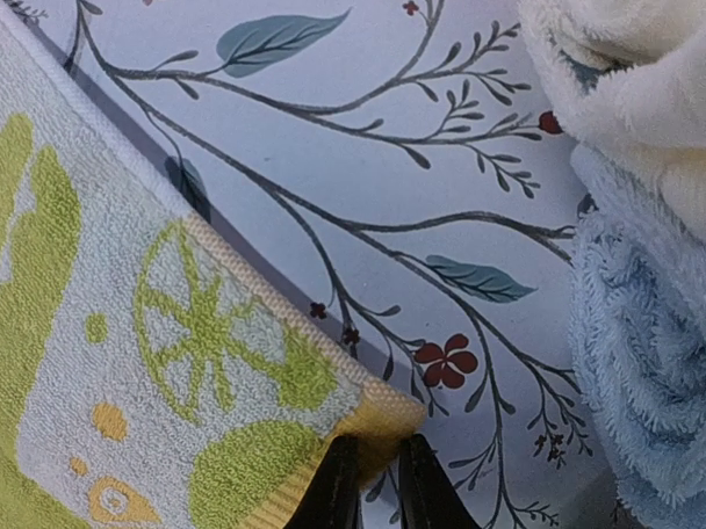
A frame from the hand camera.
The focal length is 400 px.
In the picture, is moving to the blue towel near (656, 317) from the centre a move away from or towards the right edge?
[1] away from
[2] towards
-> 2
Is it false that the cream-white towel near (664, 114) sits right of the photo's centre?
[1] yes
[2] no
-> 2
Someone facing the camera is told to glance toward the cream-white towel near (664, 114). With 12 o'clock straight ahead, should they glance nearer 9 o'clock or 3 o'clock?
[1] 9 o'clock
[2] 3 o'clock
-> 1
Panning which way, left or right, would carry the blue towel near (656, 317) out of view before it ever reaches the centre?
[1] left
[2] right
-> 1
